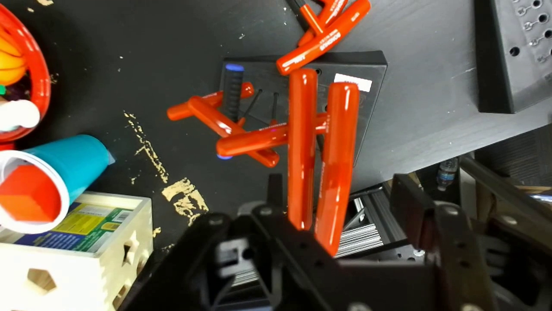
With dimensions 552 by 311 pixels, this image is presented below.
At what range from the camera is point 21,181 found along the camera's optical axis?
1.116 ft

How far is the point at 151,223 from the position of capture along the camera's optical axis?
49.2 centimetres

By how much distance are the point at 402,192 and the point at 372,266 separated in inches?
2.44

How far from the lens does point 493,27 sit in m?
0.369

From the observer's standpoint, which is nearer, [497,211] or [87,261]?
[87,261]

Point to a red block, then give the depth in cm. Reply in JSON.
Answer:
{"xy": [30, 192], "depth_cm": 33.1}

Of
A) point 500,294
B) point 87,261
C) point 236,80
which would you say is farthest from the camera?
point 87,261

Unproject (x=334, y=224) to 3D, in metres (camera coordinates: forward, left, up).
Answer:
(0.180, -0.032, -0.039)

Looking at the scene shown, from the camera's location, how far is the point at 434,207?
127 millimetres

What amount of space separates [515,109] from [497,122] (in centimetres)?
5.5

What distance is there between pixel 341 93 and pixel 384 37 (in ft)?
0.933

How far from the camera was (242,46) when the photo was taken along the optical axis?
40.6 cm

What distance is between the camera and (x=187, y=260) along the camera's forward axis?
9.5 centimetres

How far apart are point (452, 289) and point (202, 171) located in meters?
0.421

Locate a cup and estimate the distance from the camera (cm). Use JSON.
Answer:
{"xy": [79, 162], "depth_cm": 39.2}

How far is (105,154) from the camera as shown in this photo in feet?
1.482

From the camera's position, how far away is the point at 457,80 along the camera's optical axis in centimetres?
41.6

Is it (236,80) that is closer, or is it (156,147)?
(236,80)

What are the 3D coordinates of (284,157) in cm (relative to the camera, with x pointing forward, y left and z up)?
(45.6, -0.8, -0.1)
